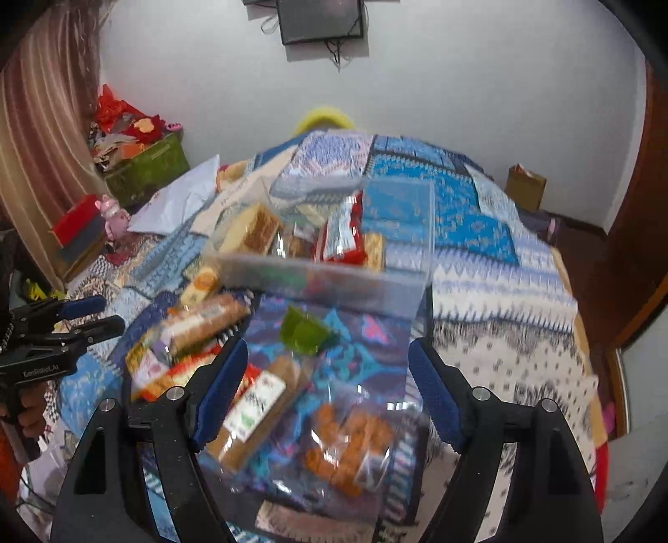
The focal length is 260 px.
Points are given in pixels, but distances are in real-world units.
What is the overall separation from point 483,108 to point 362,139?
3.212ft

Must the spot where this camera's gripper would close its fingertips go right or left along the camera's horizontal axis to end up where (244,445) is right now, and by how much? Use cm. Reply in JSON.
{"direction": "left", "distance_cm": 6.2}

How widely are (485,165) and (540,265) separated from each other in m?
1.200

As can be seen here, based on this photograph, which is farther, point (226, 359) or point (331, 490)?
point (331, 490)

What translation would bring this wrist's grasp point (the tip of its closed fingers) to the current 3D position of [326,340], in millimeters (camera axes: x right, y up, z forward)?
(-1, -26, 124)

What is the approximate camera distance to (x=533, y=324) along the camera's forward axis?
22.5cm

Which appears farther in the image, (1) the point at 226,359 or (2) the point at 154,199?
(2) the point at 154,199

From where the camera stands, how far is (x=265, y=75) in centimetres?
103.9

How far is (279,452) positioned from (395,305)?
0.174m

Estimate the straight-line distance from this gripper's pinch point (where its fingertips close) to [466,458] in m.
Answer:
0.091

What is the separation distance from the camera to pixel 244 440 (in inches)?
6.15

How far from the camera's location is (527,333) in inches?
8.44

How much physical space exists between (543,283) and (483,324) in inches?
5.51

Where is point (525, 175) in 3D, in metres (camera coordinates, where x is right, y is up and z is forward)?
(0.926, 0.473, 0.870)

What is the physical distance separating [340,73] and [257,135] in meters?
0.609

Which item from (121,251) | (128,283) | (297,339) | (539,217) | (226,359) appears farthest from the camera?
(539,217)

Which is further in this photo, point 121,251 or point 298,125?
point 298,125

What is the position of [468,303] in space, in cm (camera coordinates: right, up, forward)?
(15.8, -2.9, 25.6)

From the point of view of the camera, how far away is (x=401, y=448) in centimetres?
16.4

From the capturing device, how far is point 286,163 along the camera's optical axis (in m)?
0.513

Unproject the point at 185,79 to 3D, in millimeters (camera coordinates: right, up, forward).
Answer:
(-862, 1208, 1052)

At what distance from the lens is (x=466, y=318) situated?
247 millimetres

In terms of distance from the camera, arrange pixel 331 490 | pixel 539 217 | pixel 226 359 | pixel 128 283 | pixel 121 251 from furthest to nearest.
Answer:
pixel 539 217 > pixel 121 251 > pixel 128 283 > pixel 331 490 > pixel 226 359

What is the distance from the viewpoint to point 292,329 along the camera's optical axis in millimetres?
235

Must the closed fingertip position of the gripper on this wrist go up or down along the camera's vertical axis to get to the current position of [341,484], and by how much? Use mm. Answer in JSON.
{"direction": "down", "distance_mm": 106}

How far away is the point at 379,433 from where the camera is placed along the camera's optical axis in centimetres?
15.7

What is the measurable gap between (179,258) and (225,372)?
1.274 feet
